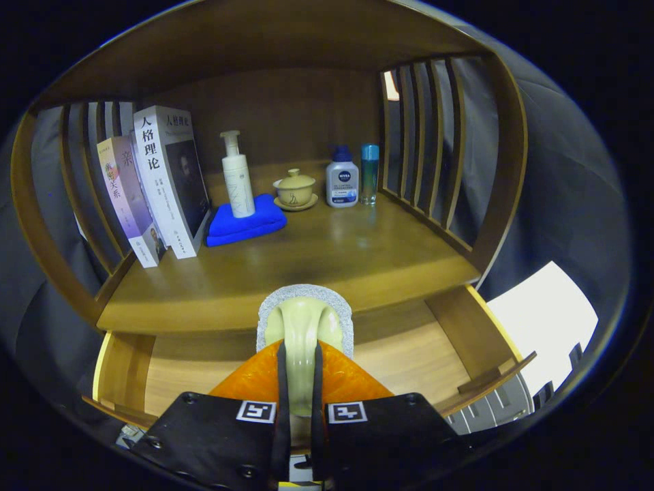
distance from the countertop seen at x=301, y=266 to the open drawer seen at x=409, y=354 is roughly 8 inches
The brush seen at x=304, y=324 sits 6 inches from the camera.
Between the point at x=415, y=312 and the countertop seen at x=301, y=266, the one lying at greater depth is the point at x=415, y=312.
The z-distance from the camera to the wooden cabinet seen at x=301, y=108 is 15 inches.
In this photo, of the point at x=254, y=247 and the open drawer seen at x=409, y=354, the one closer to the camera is the open drawer seen at x=409, y=354.
